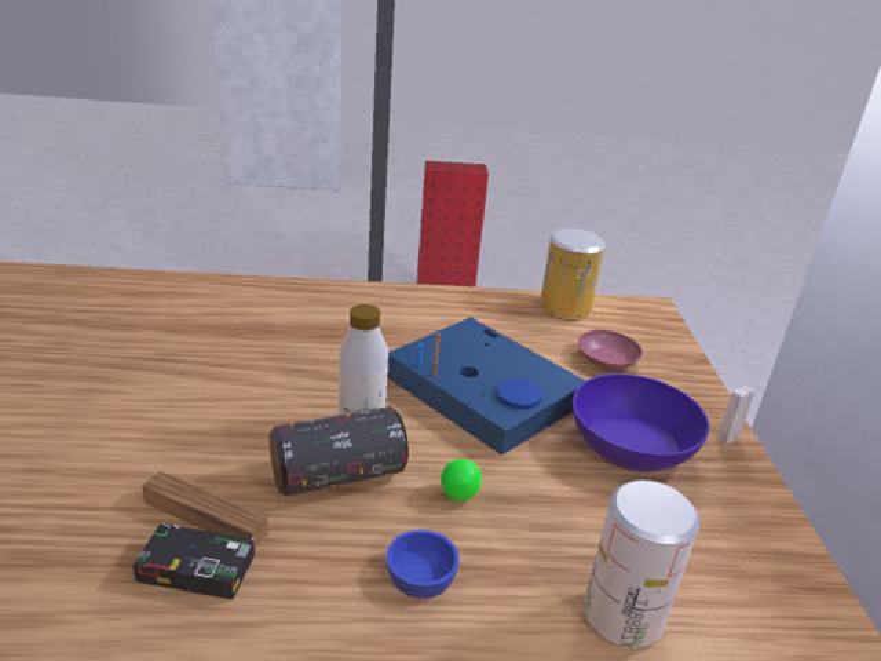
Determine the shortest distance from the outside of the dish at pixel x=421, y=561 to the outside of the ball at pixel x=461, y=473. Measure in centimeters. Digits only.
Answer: 5.5
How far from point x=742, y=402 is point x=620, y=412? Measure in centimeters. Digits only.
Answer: 13.1
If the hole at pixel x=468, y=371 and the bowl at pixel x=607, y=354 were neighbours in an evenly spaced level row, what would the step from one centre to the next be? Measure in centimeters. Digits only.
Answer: 20.9
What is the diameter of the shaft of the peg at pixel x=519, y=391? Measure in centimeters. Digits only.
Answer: 4.9
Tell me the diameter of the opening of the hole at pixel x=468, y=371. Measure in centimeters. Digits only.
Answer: 2.3
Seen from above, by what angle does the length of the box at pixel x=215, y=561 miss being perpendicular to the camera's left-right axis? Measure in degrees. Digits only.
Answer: 84
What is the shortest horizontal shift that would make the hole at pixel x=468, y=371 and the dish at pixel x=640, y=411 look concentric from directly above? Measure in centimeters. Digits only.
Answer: 19.3
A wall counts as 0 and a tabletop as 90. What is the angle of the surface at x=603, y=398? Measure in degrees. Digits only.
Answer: 33
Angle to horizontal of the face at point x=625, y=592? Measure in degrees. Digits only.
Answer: 90
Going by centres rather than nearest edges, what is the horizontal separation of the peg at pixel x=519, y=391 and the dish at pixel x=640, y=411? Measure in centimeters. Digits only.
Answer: 12.9
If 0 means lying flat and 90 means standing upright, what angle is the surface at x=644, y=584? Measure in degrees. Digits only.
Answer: 90
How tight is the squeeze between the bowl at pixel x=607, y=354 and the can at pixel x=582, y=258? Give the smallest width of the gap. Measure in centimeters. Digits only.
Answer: 5.8
